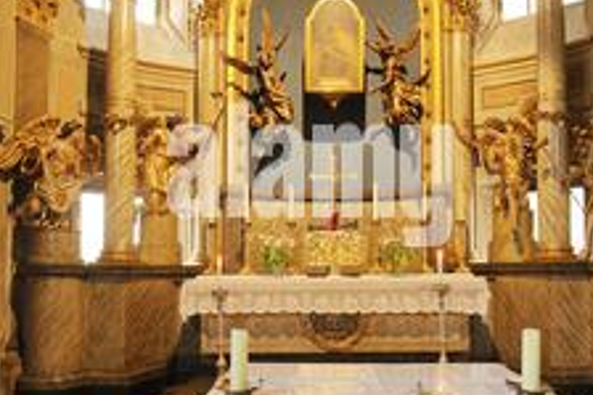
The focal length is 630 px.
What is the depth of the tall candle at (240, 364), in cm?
278.9
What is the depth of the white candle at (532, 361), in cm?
276.2
